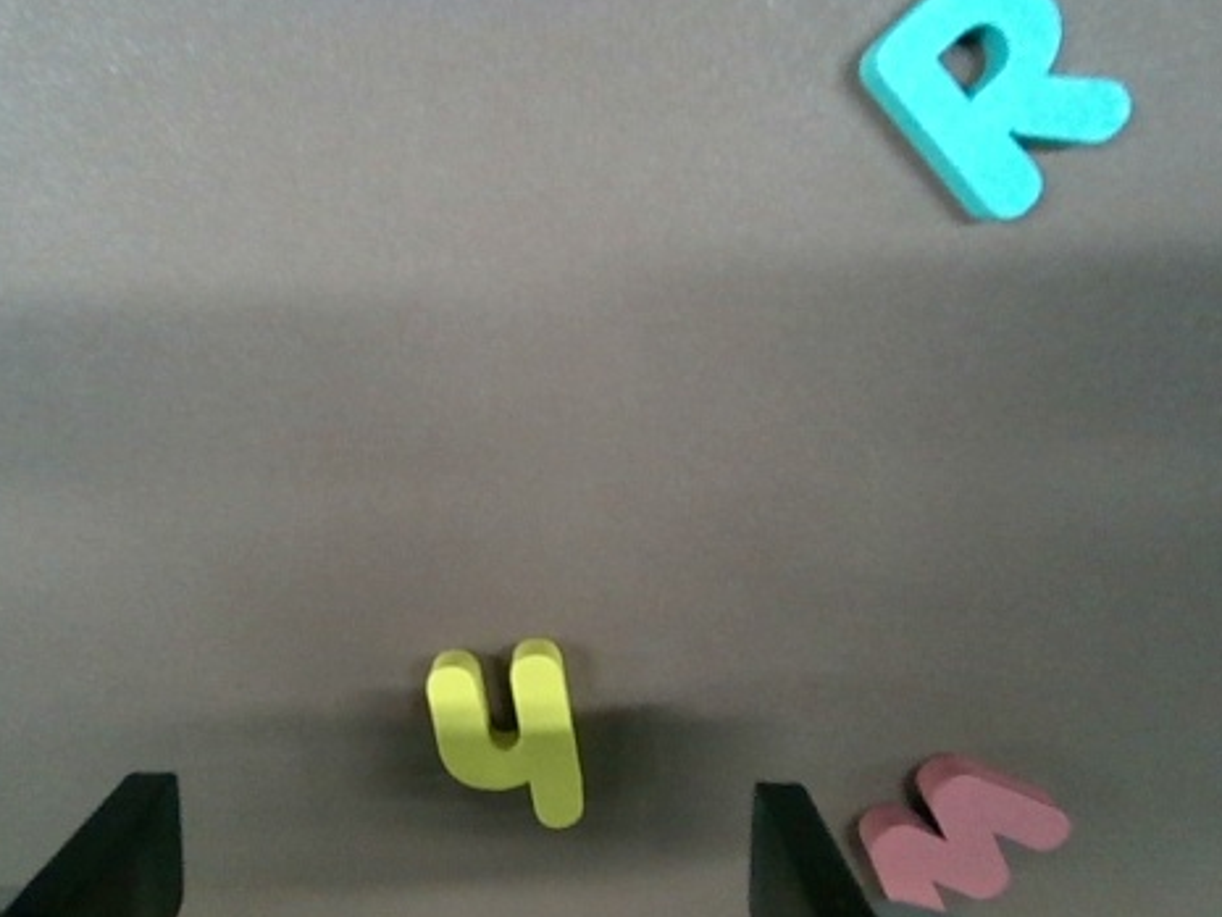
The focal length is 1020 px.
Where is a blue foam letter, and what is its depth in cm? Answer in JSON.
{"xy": [971, 130], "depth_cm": 15.1}
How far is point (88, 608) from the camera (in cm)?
18.0
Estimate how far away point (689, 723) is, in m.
0.183
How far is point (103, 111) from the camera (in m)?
0.159
